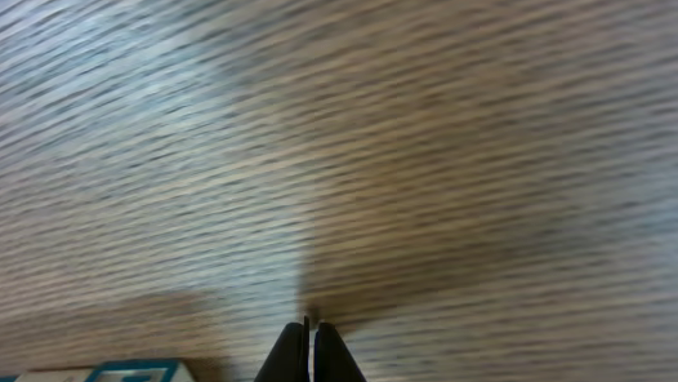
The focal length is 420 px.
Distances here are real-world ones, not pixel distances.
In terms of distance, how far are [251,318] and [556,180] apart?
0.07m

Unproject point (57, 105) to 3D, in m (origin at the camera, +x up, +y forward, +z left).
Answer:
(0.018, 0.081, 0.058)

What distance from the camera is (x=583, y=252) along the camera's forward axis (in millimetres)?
82

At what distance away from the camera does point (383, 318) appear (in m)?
0.10

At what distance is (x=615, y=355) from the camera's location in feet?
0.30

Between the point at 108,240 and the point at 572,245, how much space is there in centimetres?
10.0

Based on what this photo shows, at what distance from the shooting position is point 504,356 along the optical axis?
0.10m

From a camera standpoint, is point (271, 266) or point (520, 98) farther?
point (271, 266)

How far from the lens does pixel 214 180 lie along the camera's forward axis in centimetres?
8.5

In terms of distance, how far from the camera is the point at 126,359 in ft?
0.38

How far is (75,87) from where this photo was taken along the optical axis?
7.9cm

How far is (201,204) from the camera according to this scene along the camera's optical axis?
8.8 cm

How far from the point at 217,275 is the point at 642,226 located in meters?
0.09

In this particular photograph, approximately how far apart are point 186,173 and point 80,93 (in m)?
0.03

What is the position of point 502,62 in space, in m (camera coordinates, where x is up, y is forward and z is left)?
(0.020, 0.068, -0.026)

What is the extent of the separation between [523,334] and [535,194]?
0.03m

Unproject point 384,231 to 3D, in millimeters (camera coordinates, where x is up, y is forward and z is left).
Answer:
(-8, 85, -9)

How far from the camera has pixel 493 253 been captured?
84 mm

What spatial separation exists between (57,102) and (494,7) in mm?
83

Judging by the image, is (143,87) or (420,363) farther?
(420,363)

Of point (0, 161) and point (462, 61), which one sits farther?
point (0, 161)
